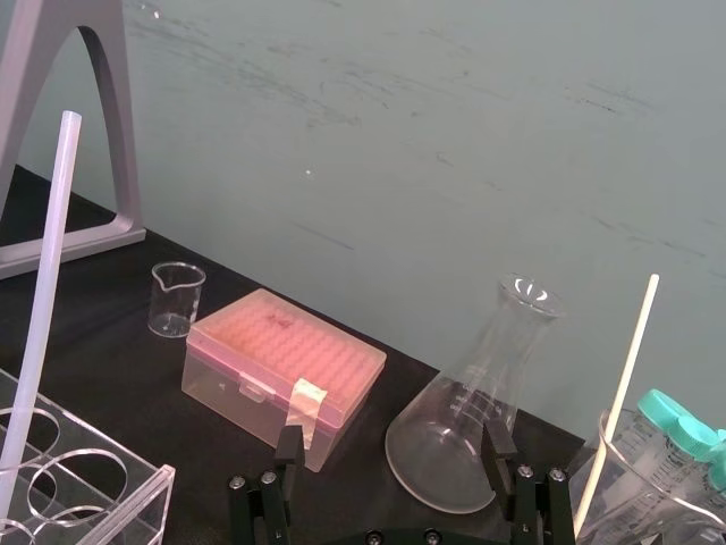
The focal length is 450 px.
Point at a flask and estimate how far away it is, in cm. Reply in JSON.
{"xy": [477, 397], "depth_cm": 26.8}
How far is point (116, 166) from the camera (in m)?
0.415
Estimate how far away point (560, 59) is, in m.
0.547
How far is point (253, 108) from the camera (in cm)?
69.4
